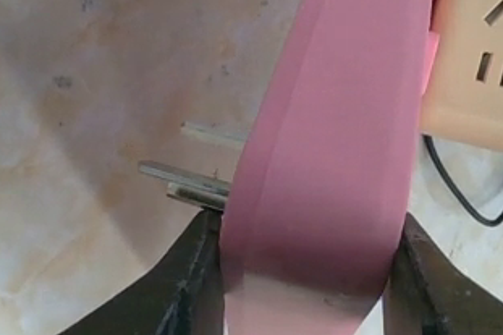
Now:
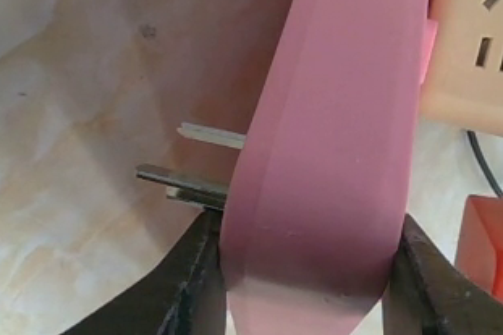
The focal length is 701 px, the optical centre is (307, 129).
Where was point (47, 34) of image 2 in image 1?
out of view
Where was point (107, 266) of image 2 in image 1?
[50, 305]
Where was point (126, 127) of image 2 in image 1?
[53, 170]
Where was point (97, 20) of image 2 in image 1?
[9, 74]
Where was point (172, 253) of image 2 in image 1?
on the gripper
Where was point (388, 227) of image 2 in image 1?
on the gripper
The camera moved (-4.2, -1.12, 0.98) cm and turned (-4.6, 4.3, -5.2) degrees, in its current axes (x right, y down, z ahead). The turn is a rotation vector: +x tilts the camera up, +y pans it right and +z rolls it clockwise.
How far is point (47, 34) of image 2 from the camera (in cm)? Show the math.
In image 1: out of view, so can't triangulate
Depth by eye ~ 16.7 cm
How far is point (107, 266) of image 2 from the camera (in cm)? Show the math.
In image 1: (50, 305)
Lens distortion: small
With the camera's turn undone = (50, 305) rotated by (4.6, -4.3, 5.2) degrees = (-20, 224)
Disparity in x = -20 - 107 = -127 px
Pixels from centre = -20 - 307 = -327 px
Depth = (focal length * move right - pixels from centre * move ahead) / disparity = (701 * (-4.2) - (-327) * 0.98) / (-127) = (-2944.2 - (-320.46)) / (-127) = -2623.74 / (-127) = 20.7 cm
